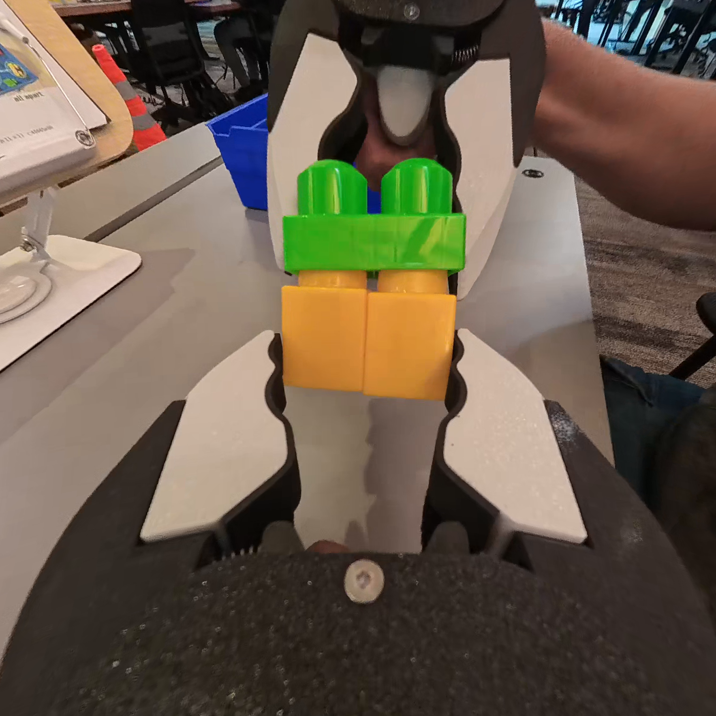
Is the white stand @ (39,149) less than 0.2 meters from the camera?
no
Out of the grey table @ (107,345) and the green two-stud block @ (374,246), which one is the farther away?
the grey table
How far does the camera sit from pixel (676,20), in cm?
approximately 323.1 centimeters
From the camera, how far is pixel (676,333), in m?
approximately 1.240 meters
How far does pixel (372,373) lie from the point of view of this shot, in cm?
approximately 11.9 centimeters
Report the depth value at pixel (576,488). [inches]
approximately 2.6 inches
